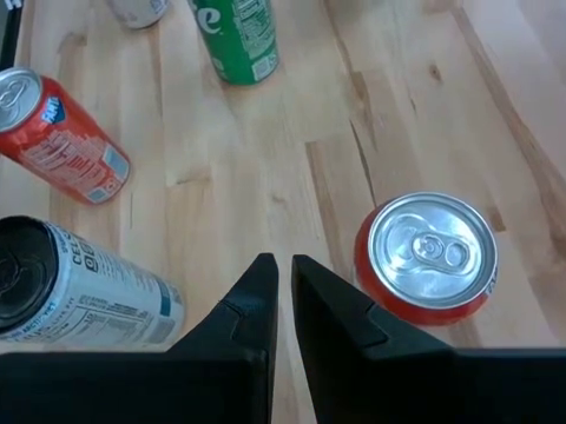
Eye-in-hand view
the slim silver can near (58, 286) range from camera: 6.3 inches
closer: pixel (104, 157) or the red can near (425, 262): the red can near (425, 262)
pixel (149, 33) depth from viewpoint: 16.7 inches
